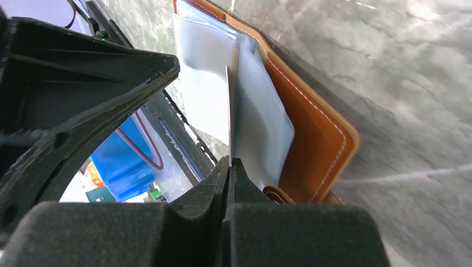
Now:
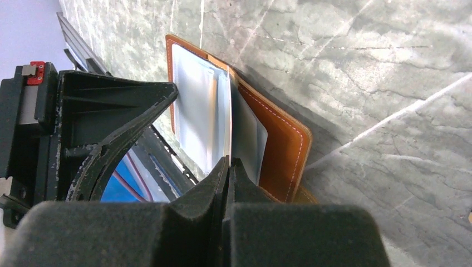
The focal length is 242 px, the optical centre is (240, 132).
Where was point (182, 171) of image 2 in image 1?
[196, 143]
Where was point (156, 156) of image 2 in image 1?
[167, 121]
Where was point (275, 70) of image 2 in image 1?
[347, 51]
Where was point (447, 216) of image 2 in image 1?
out of view
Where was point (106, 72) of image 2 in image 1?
[109, 20]
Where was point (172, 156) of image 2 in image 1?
[185, 125]
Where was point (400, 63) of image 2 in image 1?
out of view
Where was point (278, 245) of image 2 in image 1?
on the gripper
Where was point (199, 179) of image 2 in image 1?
[215, 157]
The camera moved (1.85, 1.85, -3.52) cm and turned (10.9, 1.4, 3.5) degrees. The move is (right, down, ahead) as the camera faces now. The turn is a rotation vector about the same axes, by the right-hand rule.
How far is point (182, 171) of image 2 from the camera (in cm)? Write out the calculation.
Same point in image 1: (196, 143)
Lens distortion: small
Without the rotation = (196, 143) rotated by (-10.9, -1.4, -3.5) degrees = (191, 193)
Shift in y = 193 - 171 = 22 px
Pixels from centre = 193 - 132 = 61 px
Depth = (focal length * move down - pixels from centre * move ahead) / shift = (242 * 1.85 - 61 * (-3.52)) / 22 = (447.7 - (-214.72)) / 22 = 662.42 / 22 = 30.1 cm
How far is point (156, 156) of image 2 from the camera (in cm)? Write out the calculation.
Same point in image 1: (167, 121)
Lens distortion: small
Without the rotation = (167, 121) rotated by (-10.9, -1.4, -3.5) degrees = (160, 172)
Shift in y = 172 - 156 = 16 px
Pixels from centre = 172 - 132 = 40 px
Depth = (focal length * move down - pixels from centre * move ahead) / shift = (242 * 1.85 - 40 * (-3.52)) / 16 = (447.7 - (-140.8)) / 16 = 588.5 / 16 = 36.8 cm
